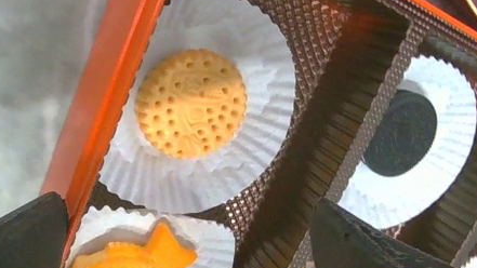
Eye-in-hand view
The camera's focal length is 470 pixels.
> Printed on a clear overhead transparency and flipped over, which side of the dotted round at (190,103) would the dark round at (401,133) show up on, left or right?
left
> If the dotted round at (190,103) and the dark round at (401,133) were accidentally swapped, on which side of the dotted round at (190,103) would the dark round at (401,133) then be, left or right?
left
